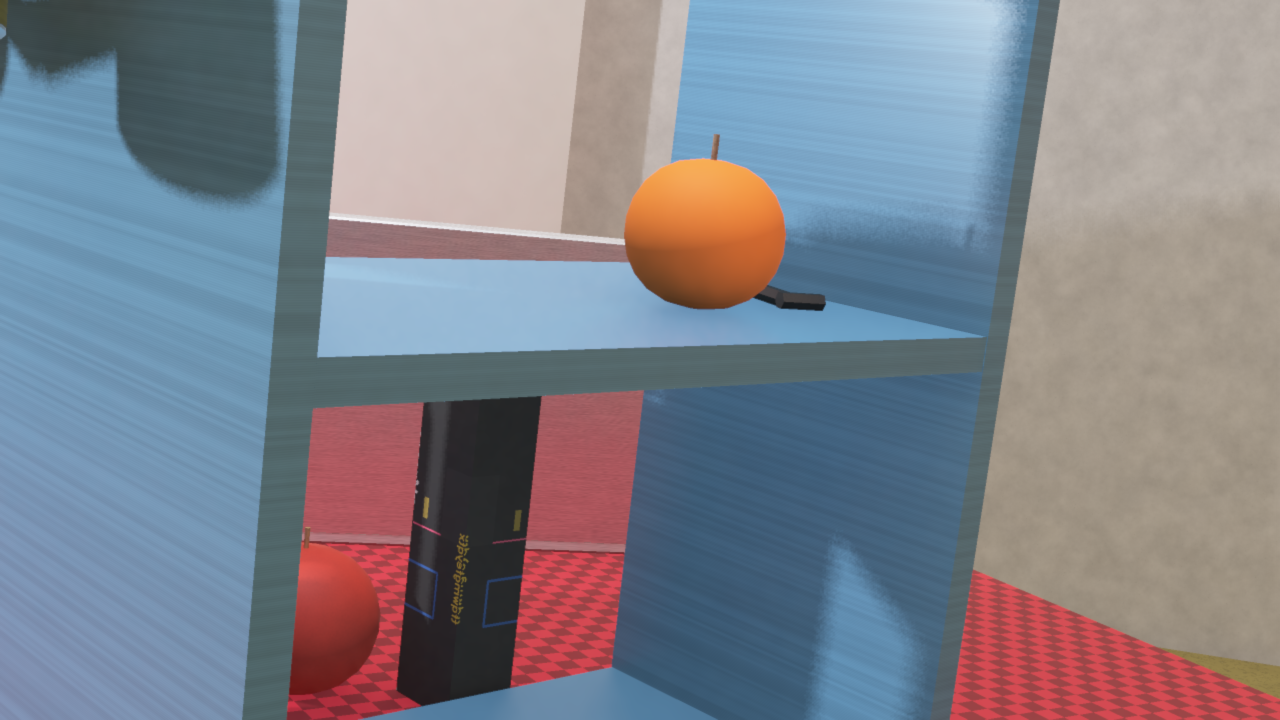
What depth does the camera see the box located at (467, 547) at? [centimeters] Answer: Roughly 77.3 cm
What depth does the camera see the hex key located at (791, 299) at? [centimeters] Answer: Roughly 68.6 cm
What depth does the camera see point (120, 43) at? [centimeters] Answer: Roughly 50.6 cm
What depth does the camera see point (1207, 168) at? [centimeters] Answer: Roughly 315.2 cm
What depth does the camera see point (408, 418) at? [centimeters] Answer: Roughly 102.2 cm
